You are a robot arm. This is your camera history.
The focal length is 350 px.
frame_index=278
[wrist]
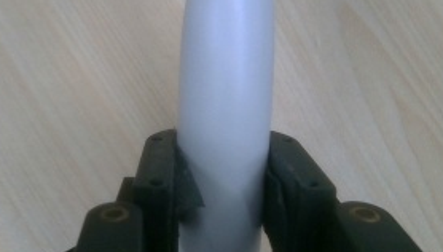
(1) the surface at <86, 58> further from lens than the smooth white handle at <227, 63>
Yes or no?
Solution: yes
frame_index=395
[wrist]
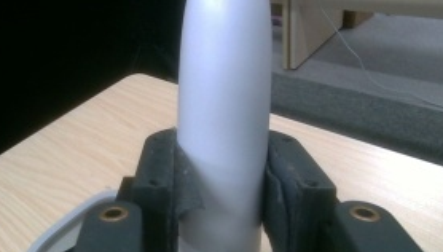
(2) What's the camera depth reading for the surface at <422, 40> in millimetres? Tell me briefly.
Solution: The depth is 1837 millimetres.
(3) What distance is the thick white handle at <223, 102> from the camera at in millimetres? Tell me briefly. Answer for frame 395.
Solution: I'd estimate 85 millimetres.
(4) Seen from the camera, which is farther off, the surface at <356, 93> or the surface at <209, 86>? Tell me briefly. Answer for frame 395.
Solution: The surface at <356, 93> is the more distant one.
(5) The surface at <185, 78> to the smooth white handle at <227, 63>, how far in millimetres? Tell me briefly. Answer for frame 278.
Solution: It's about 12 millimetres.
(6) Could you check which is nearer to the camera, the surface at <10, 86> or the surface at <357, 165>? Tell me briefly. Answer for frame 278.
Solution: The closer one is the surface at <10, 86>.
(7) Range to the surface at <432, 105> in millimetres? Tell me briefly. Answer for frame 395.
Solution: Its depth is about 1433 millimetres.
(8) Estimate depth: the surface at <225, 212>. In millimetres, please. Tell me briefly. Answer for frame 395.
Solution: Looks like 88 millimetres.
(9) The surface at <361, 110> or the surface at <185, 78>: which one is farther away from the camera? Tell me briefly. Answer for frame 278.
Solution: It would be the surface at <361, 110>.
